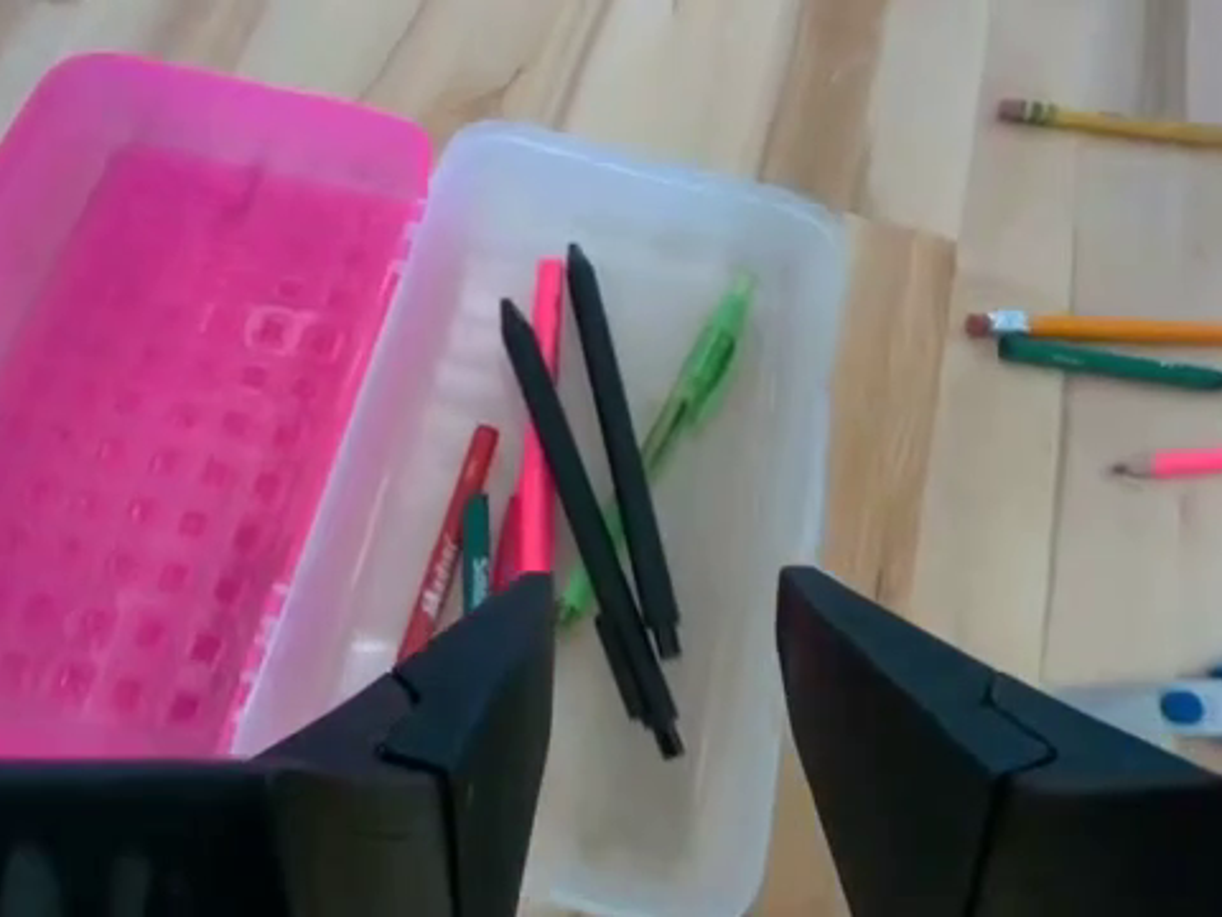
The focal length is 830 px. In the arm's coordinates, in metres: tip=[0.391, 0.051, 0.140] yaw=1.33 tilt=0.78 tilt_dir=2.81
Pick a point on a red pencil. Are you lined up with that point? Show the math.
Red pencil: pixel (479, 449)
Where the gripper would land, going straight down: (593, 736)
Offset right in the picture: about -0.036 m
Offset up in the picture: about 0.083 m
Picture right, in the arm's axes = (cos(yaw), sin(yaw)) = (cos(1.33), sin(1.33)) = (0.238, 0.971)
Picture up, in the arm's axes = (-sin(yaw), cos(yaw)) = (-0.971, 0.238)
Move = offset right * picture right + offset up * picture up = -0.036 * (0.238, 0.971) + 0.083 * (-0.971, 0.238) = (-0.089, -0.015) m
Goal = tip + move = (0.391, 0.051) + (-0.089, -0.015) = (0.302, 0.036) m
Length of the move = sqrt((-0.089)^2 + (-0.015)^2) = 0.090 m
Lined up (within 0.02 m)? 0.090 >= 0.02, so no
